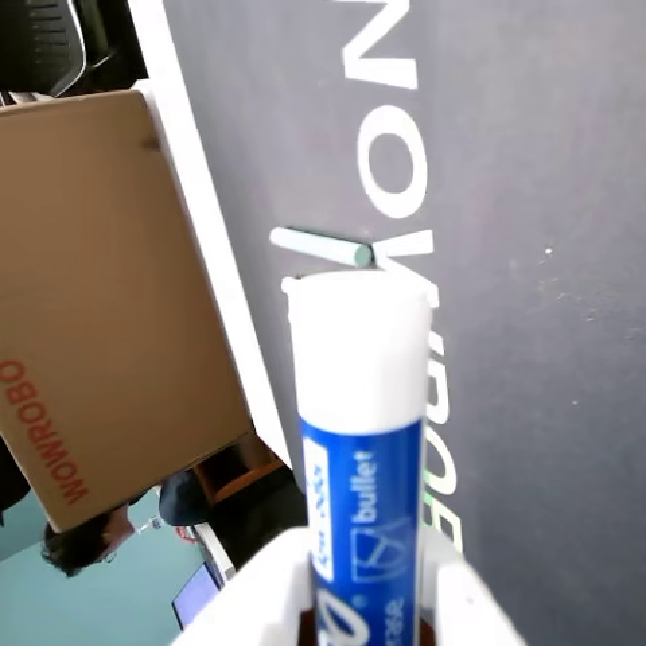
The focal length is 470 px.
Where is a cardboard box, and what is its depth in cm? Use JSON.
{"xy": [78, 295], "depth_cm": 43.7}
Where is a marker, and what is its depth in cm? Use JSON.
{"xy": [357, 443], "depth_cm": 7.8}
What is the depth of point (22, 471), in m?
0.447
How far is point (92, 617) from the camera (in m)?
2.053
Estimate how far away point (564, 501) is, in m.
0.161
